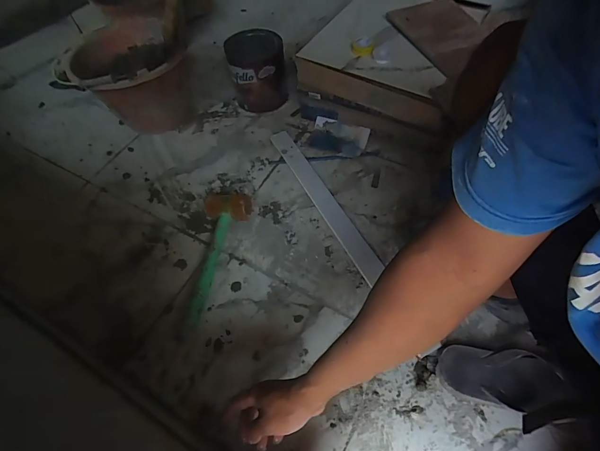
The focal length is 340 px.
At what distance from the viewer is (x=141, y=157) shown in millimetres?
884

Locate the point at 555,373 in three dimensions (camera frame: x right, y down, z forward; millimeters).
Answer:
(412, 238, 543)

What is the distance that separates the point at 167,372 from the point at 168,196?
406mm

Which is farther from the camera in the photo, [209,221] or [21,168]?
[21,168]

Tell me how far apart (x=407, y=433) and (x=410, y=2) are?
112.5cm

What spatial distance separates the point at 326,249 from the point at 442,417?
1.156 ft

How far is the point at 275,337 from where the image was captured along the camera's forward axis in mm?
622

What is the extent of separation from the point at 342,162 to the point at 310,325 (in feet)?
1.344

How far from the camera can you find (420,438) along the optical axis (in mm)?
526

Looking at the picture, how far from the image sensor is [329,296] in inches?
25.84

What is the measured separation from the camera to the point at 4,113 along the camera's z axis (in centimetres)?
105.3

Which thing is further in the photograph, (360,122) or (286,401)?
(360,122)

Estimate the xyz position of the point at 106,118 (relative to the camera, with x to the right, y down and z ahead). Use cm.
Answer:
(-58.3, -32.1, 101.2)

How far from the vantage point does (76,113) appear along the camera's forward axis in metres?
1.051

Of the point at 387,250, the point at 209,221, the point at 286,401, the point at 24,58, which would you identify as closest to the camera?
the point at 286,401

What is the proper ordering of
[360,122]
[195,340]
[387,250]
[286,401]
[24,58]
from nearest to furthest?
[286,401], [195,340], [387,250], [360,122], [24,58]

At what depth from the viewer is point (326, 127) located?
89.0 cm

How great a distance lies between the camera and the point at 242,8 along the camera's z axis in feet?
4.175

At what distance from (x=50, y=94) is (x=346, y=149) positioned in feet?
3.273

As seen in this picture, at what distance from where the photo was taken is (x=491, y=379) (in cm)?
55.2

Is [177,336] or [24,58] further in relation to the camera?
[24,58]

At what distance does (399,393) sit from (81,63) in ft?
3.634

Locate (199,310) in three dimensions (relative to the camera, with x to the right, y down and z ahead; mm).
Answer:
(-192, 162, 641)
